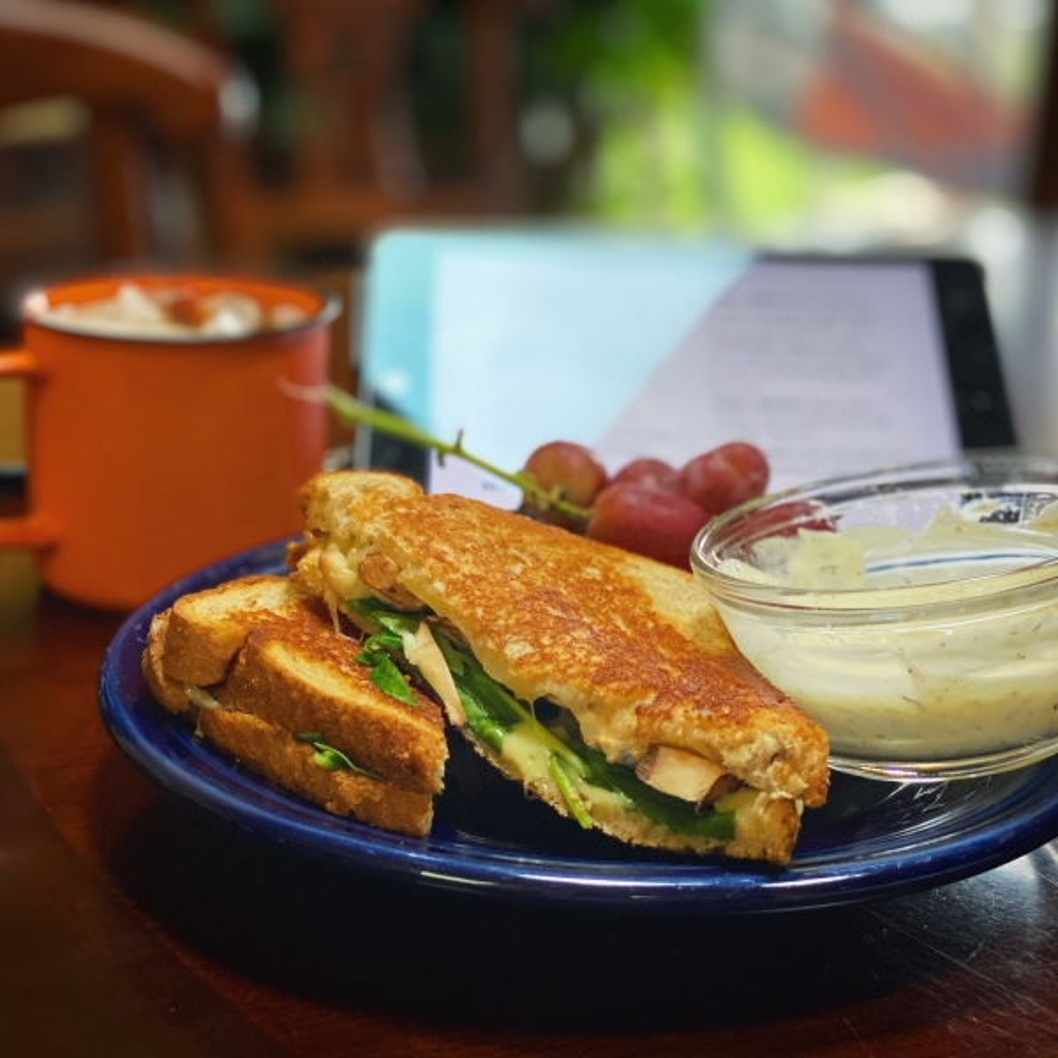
**Question:** Tell me if the sandwich half seen at column 568, row 663 is nearer to the camera than 100cm. Reply YES or NO.
**Answer:** YES.

**Question:** What's the camera depth reading for the red grape seen at column 648, row 522? Answer in centimetres.
**Answer:** 58.8cm, roughly.

**Question:** Of the tablet and the sliced mushroom seen at column 685, row 774, which has the smaller depth?
**Answer:** The sliced mushroom sits closer.

**Question:** Calculate the distance from the red grape seen at column 648, row 522 to the sliced mushroom seen at column 685, row 774. Answer in centimetres.
**Answer:** It's about 13.2cm.

